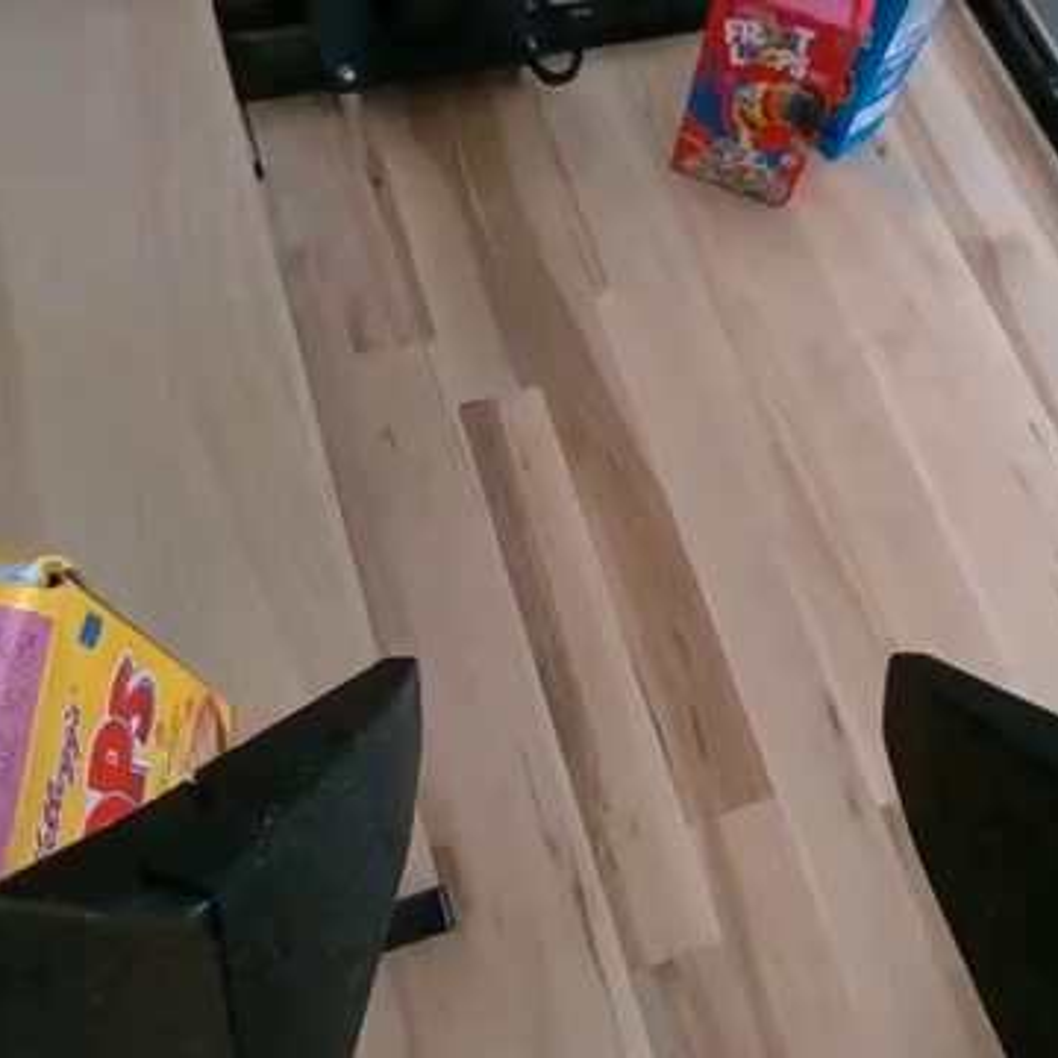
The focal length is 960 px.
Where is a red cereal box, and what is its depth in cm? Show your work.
Pixel: (780, 45)
Edges: (699, 61), (830, 105)
Size in pixels = sqrt((830 - 699)^2 + (105 - 61)^2) = 138 px
Real size: about 7.2 cm
Distance from the camera = focal length * real size / size in pixels = 960 * 7.2 / 138 = 50.1 cm
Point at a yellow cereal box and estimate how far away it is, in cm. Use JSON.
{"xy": [16, 718], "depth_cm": 16.1}
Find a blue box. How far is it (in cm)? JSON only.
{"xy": [865, 116], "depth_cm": 55.6}
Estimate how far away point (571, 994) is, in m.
0.40
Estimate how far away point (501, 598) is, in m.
0.46
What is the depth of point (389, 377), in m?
0.50
